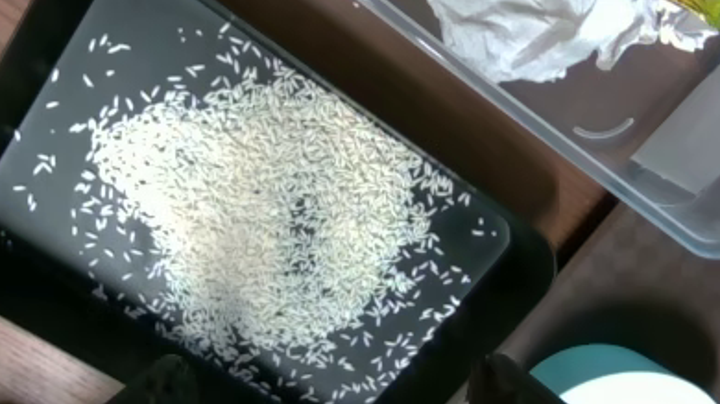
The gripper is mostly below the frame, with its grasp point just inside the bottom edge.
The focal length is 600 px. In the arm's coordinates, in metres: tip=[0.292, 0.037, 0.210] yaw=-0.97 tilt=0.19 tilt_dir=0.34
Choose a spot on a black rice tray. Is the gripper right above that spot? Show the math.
Black rice tray: pixel (30, 238)
Where the gripper would land: (304, 126)
Error right in the picture ≈ -0.148 m
Error up in the picture ≈ -0.061 m
Picture right, in the arm's axes = (cos(yaw), sin(yaw)) = (cos(-0.97), sin(-0.97)) = (0.565, -0.825)
Picture up, in the arm's axes = (-sin(yaw), cos(yaw)) = (0.825, 0.565)
Move = error right · picture right + error up · picture up = -0.148 · (0.565, -0.825) + (-0.061) · (0.825, 0.565) = (-0.134, 0.088) m
Goal = tip + move = (0.292, 0.037) + (-0.134, 0.088) = (0.158, 0.125) m
Distance to move = √((-0.134)² + 0.088²) = 0.160 m
Lined up (within 0.02 m)? 0.160 ≥ 0.02, so no
